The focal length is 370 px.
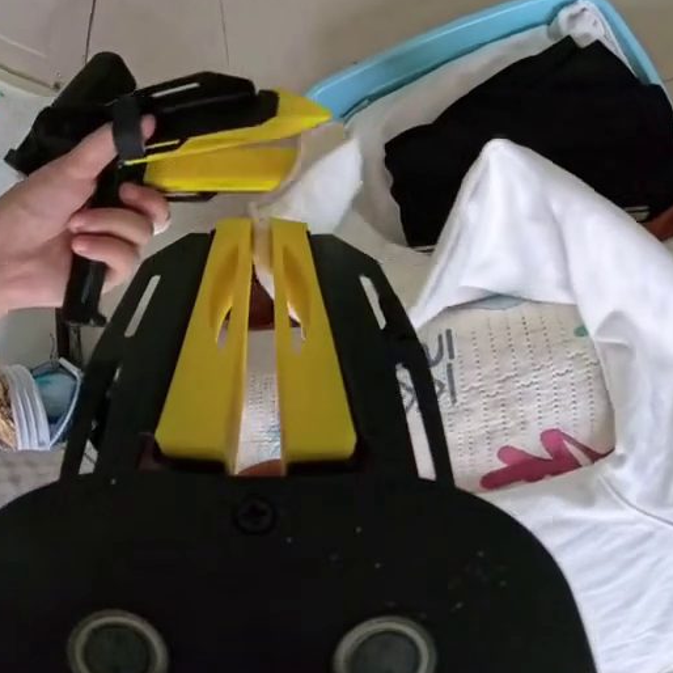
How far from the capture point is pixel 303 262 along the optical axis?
9.8 centimetres

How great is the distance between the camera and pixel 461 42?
0.233 metres

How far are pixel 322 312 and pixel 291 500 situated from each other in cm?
4.5

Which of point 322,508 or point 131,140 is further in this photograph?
point 131,140

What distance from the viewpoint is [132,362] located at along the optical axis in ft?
0.233

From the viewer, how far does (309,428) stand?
70mm

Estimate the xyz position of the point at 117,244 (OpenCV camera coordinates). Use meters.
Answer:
(-0.122, -0.047, 0.177)

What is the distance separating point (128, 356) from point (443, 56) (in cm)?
32.2

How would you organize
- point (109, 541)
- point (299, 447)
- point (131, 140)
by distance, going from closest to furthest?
1. point (109, 541)
2. point (299, 447)
3. point (131, 140)

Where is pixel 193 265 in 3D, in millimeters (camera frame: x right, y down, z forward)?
(-38, -18, 91)

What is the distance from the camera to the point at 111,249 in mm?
175

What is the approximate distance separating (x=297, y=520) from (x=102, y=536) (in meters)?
0.029

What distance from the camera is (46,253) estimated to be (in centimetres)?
16.2

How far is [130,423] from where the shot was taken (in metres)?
0.063

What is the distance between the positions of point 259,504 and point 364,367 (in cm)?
3.6

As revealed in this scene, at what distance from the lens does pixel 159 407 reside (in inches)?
2.61

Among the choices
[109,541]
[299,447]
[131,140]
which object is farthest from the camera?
[131,140]

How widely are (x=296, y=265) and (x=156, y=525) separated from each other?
0.071 m

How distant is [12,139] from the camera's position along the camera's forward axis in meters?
0.879

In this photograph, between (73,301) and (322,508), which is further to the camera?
(73,301)

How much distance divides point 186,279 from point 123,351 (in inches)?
1.00

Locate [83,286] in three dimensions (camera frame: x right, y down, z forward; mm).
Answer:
(-144, -22, 178)
